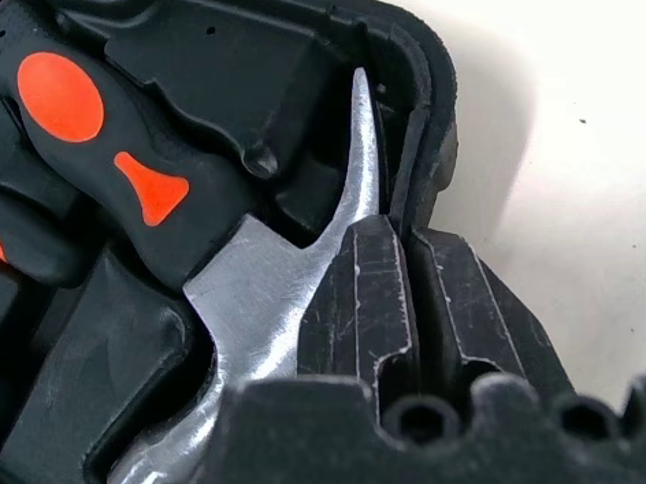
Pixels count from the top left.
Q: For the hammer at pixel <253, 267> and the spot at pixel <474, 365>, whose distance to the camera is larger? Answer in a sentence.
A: As for the hammer at pixel <253, 267> and the spot at pixel <474, 365>, the farther away is the hammer at pixel <253, 267>.
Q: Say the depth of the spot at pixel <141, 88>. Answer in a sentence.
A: The depth of the spot at pixel <141, 88> is 5.5 inches.
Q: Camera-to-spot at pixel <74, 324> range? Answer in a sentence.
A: The spot at pixel <74, 324> appears at a camera distance of 5.1 inches.
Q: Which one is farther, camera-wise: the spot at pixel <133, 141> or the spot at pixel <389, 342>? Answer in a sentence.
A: For the spot at pixel <133, 141> versus the spot at pixel <389, 342>, the deeper object is the spot at pixel <133, 141>.
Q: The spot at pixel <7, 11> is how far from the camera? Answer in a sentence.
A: The camera depth at the spot at pixel <7, 11> is 6.4 inches.
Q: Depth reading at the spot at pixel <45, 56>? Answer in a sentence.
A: The estimated depth of the spot at pixel <45, 56> from the camera is 5.8 inches.
